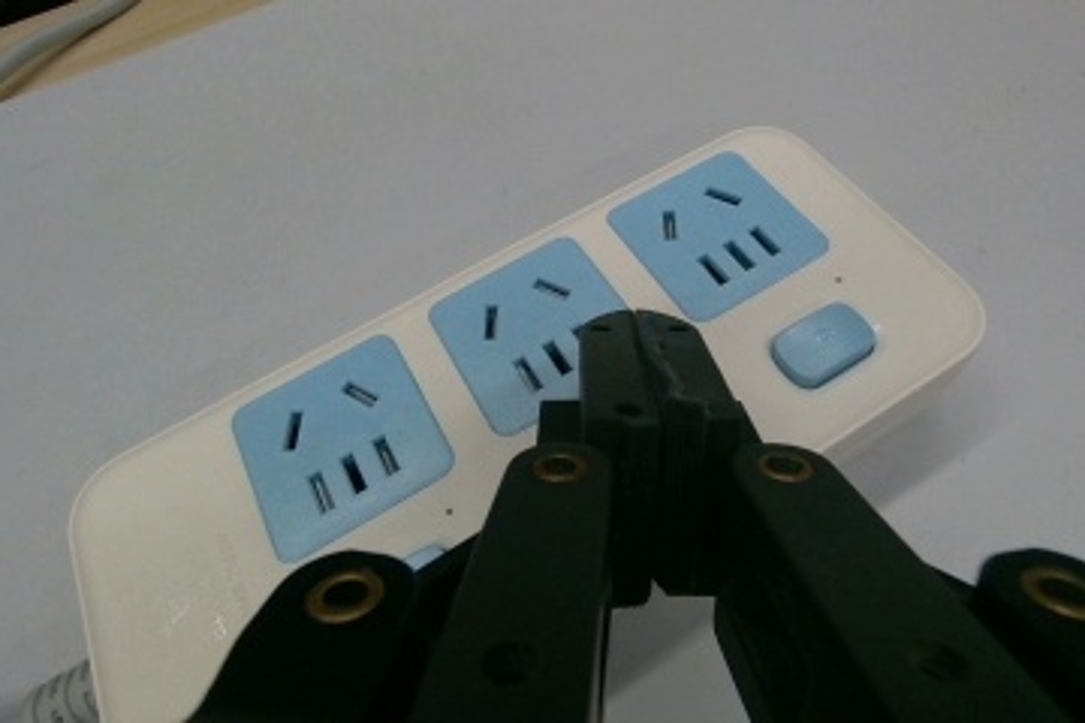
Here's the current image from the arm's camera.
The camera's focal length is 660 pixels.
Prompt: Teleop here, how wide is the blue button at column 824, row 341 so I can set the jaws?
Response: 1.2 cm

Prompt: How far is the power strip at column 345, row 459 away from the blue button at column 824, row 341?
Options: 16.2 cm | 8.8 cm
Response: 8.8 cm

